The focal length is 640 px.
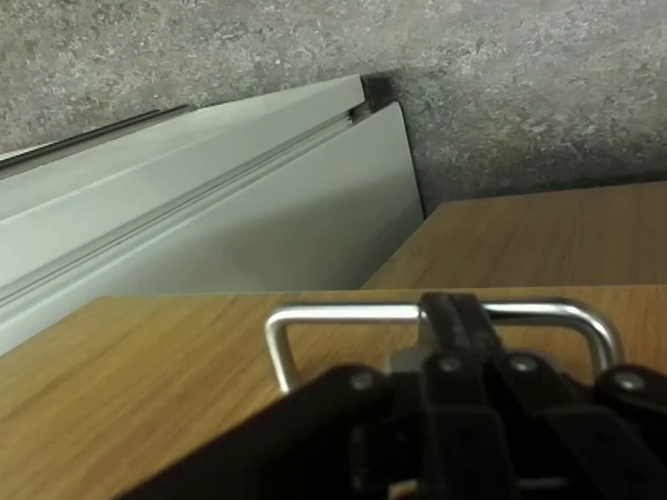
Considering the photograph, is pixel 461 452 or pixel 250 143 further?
pixel 250 143

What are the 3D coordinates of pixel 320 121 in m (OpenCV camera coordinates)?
(-0.015, -0.152, 0.757)

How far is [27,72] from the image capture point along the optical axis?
52.14 inches

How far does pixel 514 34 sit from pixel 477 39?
0.05 metres

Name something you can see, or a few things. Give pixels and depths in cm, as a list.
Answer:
- handle (347, 311): 18.9 cm

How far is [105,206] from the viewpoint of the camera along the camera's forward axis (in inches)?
18.36

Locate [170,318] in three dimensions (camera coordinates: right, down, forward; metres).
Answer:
(-0.075, 0.032, 0.294)

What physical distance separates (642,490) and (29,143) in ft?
5.00

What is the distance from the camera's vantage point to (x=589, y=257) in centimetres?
58.9

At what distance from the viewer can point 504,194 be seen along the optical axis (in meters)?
0.95

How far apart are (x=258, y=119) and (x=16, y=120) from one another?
3.232 feet

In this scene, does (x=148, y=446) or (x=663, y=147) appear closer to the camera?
(x=148, y=446)

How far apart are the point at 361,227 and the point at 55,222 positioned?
455mm

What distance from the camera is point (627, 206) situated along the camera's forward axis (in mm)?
684

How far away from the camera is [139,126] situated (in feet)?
2.85

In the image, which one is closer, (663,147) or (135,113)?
(663,147)

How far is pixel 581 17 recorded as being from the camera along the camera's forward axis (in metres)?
0.81

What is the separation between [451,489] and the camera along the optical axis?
0.280 feet
